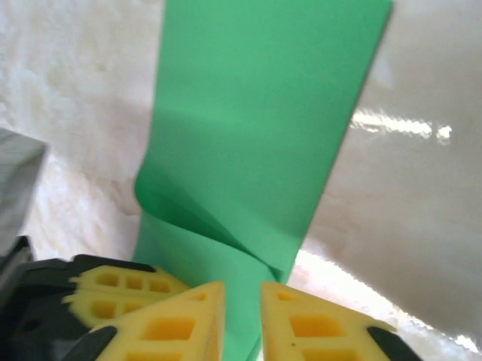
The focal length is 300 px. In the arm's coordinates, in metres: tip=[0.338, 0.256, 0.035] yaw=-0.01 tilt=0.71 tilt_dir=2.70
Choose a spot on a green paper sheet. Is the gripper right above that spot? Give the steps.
Green paper sheet: at (260, 78)
Going straight down, the gripper lands at: (287, 264)
Offset right in the image ≈ -0.012 m
Offset up in the image ≈ 0.070 m
Image right, in the arm's axes = (cos(yaw), sin(yaw)) = (cos(-0.01), sin(-0.01)) = (1.000, -0.010)
Image up, in the arm's axes = (-sin(yaw), cos(yaw)) = (0.010, 1.000)
Move = offset right × image right + offset up × image up = -0.012 × (1.000, -0.010) + 0.070 × (0.010, 1.000) = (-0.011, 0.070) m
Goal = tip + move = (0.338, 0.256) + (-0.011, 0.070) = (0.327, 0.326) m
Length of the move = √((-0.011)² + 0.070²) = 0.071 m
Lined up (within 0.02 m)? 0.071 ≥ 0.02, so no
